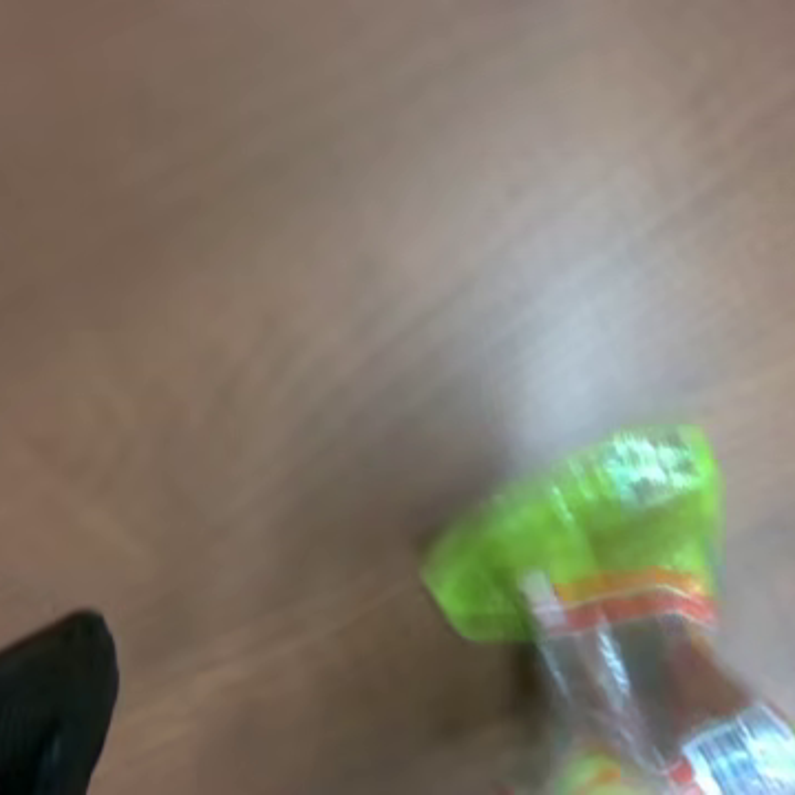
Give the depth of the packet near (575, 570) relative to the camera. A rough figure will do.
12 inches
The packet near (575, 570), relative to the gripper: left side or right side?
right
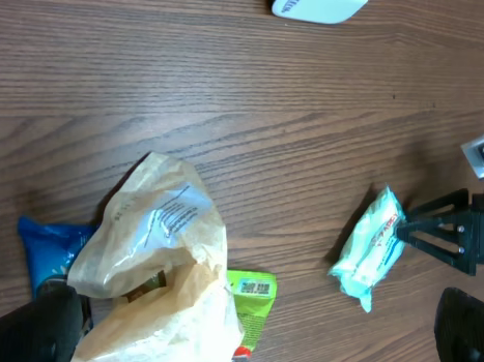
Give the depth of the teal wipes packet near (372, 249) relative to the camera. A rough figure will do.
15 inches
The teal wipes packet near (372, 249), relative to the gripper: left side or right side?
right
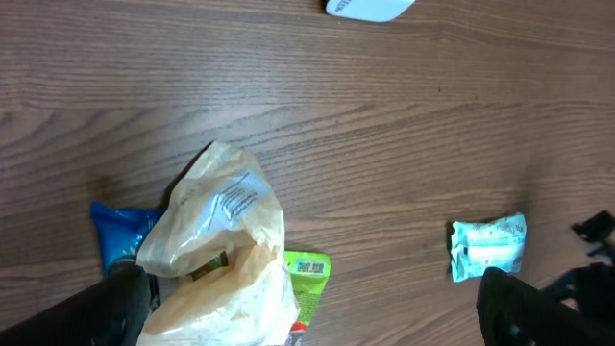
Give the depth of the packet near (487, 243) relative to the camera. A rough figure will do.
17 inches
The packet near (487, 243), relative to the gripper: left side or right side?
right
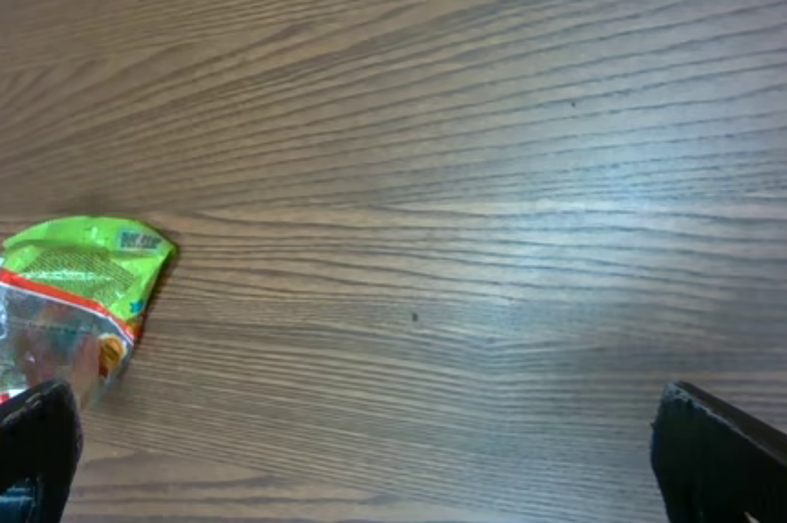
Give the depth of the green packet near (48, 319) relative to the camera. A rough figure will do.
15 inches
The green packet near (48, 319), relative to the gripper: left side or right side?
left
